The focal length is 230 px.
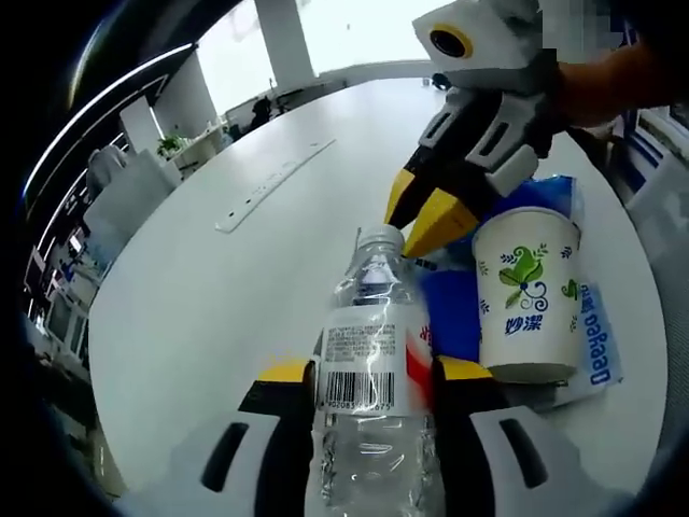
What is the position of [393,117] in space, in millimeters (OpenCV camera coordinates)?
(66, -361, 473)

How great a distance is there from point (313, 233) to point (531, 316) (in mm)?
207

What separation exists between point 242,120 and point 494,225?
9.376 feet

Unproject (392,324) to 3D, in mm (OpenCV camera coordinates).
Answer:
(11, 26, 96)

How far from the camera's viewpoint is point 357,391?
7.9 cm

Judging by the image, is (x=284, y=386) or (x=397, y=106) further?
(x=397, y=106)

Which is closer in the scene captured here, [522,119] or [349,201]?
[522,119]

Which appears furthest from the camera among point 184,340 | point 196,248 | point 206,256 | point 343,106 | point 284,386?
point 343,106

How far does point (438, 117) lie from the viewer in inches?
5.40

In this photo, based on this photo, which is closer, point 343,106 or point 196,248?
point 196,248

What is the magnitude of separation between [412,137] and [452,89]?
0.841 feet

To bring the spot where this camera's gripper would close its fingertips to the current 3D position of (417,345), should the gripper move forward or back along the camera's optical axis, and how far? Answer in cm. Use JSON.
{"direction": "back", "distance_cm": 3.1}

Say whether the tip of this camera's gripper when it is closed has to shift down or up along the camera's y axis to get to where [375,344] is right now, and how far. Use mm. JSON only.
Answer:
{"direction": "up", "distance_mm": 18}

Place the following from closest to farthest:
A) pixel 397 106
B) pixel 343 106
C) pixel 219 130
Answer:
pixel 397 106
pixel 343 106
pixel 219 130

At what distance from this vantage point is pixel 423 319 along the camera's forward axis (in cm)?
10.5

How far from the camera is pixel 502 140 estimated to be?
0.09 m

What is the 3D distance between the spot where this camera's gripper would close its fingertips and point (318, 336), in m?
0.05

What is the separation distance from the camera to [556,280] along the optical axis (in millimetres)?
75

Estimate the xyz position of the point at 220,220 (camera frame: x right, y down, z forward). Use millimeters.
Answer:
(-232, -71, 302)

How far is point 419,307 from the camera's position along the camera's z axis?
0.351ft

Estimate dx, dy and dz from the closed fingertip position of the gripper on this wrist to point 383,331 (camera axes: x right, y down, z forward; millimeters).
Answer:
(10, -23, -31)

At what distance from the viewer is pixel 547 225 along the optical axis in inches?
3.54

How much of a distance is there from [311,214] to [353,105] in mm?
662

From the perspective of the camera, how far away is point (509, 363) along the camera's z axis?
73mm

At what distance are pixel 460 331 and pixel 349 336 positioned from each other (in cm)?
7.6

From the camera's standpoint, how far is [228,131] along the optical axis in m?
1.79

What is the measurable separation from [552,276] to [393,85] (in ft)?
4.39
